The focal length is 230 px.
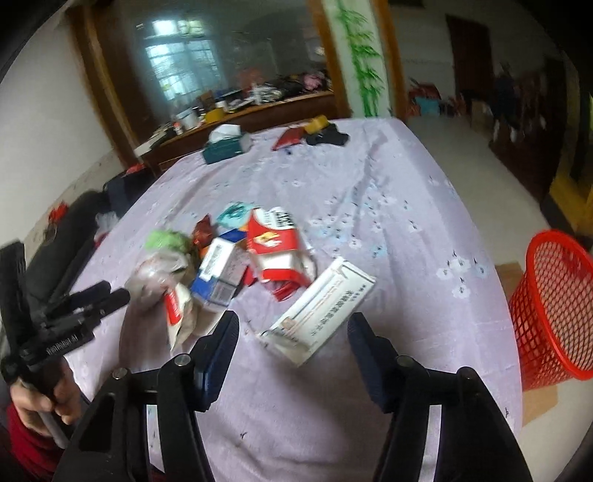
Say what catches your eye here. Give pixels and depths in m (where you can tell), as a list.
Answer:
- red-and-white carton (276, 241): 0.224 m
- green wad (167, 239): 0.249 m
- red sleeve (26, 441)
- blue-and-white barcoded box (219, 273): 0.232 m
- red mesh plastic basket (556, 308)
- lilac flowered tablecloth (371, 208): 0.309 m

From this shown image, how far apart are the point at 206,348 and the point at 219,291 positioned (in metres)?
0.161

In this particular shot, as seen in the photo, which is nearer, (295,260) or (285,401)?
(285,401)

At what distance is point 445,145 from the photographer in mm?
1955

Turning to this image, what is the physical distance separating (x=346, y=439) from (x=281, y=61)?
1.212m

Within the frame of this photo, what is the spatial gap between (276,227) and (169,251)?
4.92 inches

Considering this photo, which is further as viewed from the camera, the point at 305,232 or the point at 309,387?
the point at 305,232

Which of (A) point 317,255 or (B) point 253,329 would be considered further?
(A) point 317,255

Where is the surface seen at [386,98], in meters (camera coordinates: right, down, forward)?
(0.436, -0.736, 0.805)

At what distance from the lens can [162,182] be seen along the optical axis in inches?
27.84

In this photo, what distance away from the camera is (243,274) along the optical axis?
0.865 feet

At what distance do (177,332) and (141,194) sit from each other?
1333 millimetres

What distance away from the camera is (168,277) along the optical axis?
0.224 meters

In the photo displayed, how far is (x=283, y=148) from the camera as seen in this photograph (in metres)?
0.566

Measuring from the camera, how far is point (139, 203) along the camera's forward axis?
2.104 feet

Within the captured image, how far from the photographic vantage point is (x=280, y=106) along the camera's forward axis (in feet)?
2.627

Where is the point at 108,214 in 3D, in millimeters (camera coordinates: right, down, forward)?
(-1127, -259, 1042)

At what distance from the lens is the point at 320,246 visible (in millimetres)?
283
